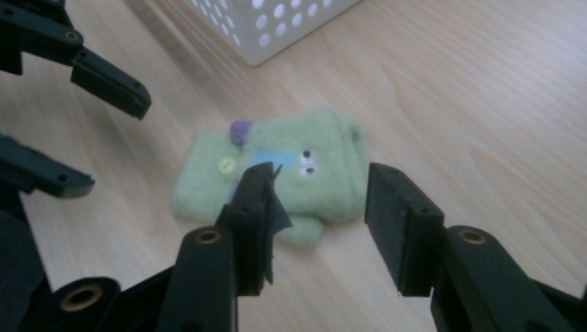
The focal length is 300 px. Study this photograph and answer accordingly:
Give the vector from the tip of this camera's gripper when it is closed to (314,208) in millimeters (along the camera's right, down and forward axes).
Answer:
(3, 16, 48)

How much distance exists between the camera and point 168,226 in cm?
18.2

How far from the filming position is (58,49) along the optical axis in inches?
5.73

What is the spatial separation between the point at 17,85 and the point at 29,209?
116 millimetres

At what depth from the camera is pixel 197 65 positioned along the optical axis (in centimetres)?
23.5

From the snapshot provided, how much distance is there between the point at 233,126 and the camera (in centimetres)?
18.5

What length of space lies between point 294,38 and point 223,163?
0.117 metres

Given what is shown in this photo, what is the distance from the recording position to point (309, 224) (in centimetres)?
16.4

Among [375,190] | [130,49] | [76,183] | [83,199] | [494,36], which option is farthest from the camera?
[130,49]

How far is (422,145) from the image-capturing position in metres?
0.192

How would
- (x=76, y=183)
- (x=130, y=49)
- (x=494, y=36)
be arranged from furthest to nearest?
(x=130, y=49), (x=494, y=36), (x=76, y=183)

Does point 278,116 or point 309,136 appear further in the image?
point 278,116

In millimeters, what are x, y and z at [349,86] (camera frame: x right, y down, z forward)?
(41, -57, 216)

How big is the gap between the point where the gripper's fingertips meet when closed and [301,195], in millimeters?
49

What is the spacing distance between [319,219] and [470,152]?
10.6cm

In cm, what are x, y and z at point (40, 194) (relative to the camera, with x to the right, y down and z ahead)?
(-16.6, 1.9, 19.7)

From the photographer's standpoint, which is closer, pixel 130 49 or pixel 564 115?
pixel 564 115

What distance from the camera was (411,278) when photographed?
76mm

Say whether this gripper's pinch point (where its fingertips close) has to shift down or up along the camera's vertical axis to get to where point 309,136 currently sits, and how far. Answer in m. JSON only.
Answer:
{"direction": "up", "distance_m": 0.024}

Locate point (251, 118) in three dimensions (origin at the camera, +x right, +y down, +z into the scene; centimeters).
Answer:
(-2.9, -3.3, 21.1)

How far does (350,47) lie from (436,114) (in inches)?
3.24

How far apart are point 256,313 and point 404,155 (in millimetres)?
128

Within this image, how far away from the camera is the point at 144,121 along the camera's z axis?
8.51 inches

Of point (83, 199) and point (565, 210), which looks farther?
point (83, 199)

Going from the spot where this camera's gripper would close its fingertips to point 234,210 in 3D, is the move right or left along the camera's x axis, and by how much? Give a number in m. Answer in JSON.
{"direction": "left", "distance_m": 0.023}

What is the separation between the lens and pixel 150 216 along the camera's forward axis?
186 mm

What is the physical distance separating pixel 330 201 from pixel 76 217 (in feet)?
0.524
